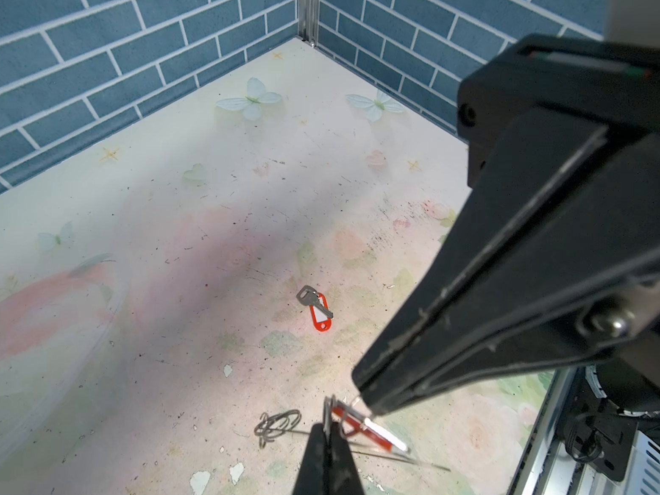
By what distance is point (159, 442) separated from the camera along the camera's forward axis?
273 mm

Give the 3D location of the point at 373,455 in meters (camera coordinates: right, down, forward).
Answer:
(0.046, 0.207, 0.288)

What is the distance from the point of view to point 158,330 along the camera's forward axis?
1.075ft

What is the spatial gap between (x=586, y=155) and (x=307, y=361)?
0.31 m

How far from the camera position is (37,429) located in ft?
0.88

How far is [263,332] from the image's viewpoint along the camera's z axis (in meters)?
0.34

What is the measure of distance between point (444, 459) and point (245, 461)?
211 millimetres

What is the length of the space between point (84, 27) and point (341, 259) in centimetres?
45.3

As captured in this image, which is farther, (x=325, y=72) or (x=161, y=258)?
(x=325, y=72)

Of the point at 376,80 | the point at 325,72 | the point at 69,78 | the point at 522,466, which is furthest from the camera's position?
the point at 376,80

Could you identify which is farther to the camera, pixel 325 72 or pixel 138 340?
pixel 325 72

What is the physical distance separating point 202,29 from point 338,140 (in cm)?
29.9

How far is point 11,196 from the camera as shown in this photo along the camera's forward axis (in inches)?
15.61

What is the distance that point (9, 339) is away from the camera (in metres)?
0.31

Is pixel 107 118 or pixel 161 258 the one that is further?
pixel 107 118

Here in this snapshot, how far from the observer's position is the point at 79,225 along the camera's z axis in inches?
15.18

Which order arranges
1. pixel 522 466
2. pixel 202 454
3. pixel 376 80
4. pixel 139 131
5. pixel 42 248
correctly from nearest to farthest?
pixel 202 454, pixel 522 466, pixel 42 248, pixel 139 131, pixel 376 80

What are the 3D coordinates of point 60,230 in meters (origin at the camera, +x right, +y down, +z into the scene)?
(-0.363, -0.021, 0.379)

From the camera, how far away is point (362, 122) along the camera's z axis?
549 millimetres

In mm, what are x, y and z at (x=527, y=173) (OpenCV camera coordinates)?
(42, -14, 62)

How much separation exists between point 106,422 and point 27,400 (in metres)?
0.09

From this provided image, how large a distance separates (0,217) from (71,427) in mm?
296

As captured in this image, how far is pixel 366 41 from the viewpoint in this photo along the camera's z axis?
0.64 metres
